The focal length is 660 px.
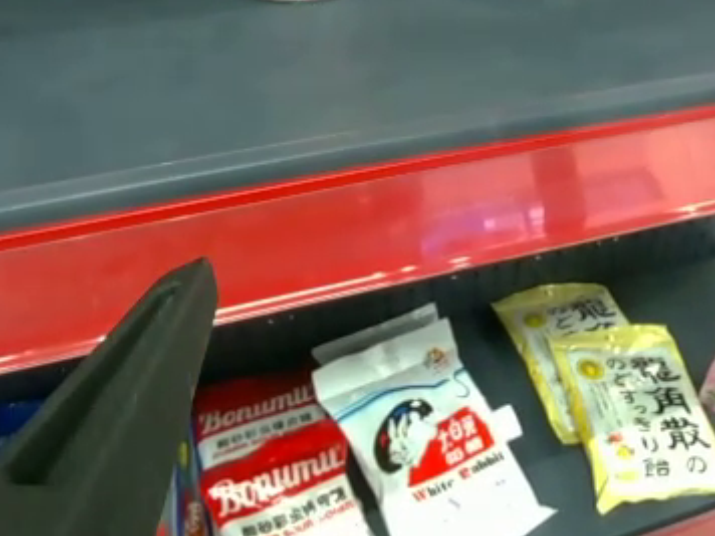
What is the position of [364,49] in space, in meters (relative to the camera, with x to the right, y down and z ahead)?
(0.004, -0.090, 0.281)

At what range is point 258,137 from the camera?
0.747ft

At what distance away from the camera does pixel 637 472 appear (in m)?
0.549

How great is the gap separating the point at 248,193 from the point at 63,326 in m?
0.069

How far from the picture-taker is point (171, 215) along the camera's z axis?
206 millimetres

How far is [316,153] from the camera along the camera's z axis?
0.213 metres

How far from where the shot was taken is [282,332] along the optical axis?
682 millimetres

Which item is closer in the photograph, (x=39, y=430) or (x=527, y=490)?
(x=39, y=430)

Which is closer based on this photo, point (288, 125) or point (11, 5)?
point (288, 125)

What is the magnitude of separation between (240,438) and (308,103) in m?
0.426

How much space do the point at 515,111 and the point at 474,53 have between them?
0.182ft

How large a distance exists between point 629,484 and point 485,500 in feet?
0.425

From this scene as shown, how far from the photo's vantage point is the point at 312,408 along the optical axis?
621mm

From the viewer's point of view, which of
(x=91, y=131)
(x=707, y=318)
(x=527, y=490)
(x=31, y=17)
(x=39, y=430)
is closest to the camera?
(x=39, y=430)

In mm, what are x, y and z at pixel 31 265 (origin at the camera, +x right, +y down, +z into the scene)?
(-94, 0, 203)

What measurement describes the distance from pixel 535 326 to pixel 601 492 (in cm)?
19.4

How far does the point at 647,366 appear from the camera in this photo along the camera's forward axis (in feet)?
2.056

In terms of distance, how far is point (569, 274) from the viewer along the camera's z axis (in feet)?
2.421

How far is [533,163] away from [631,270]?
59.3cm

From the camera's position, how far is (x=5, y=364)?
20.8 cm

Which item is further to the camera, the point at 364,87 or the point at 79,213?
the point at 364,87

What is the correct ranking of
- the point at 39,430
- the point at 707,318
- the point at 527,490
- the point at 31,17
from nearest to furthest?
the point at 39,430 → the point at 31,17 → the point at 527,490 → the point at 707,318

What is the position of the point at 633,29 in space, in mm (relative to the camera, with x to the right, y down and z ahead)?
(120, -103, 280)
